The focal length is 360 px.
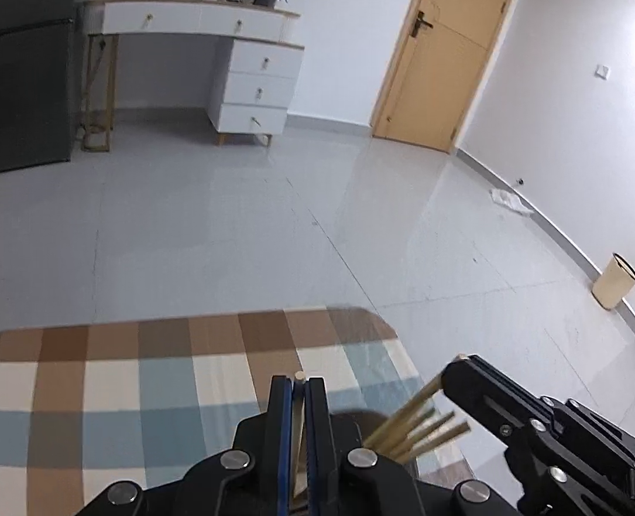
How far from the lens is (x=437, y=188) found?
2092 millimetres

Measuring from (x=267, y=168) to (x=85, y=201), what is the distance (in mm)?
817

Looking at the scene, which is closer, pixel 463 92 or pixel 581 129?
pixel 581 129

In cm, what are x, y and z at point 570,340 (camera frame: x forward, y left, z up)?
(127.2, -111.9, -32.0)

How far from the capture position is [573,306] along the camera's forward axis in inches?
60.23

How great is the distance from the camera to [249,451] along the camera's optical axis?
0.073 metres

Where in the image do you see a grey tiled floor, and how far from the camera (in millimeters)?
(237, 229), 1184 millimeters

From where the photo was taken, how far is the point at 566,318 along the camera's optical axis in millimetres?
1403

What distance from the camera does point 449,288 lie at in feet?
4.158

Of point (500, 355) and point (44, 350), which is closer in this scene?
point (44, 350)

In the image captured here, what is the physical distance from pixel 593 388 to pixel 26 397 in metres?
1.679

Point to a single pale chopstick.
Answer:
(297, 449)

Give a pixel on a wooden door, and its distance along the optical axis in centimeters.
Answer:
[449,25], 210.4 centimeters

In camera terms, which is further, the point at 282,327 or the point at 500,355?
the point at 500,355

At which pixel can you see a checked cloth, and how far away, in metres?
(74, 405), 0.280 metres

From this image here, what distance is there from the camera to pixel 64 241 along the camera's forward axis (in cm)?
91.1

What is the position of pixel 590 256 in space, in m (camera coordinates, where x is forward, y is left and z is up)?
(1.960, -1.871, 0.077)

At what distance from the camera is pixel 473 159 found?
2.802m

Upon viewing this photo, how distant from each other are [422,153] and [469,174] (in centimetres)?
40.5

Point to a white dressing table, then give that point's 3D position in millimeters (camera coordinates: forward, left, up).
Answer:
(237,53), at (1369, 329, 901)

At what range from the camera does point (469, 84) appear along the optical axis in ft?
8.311

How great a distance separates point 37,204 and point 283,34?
4.032 ft
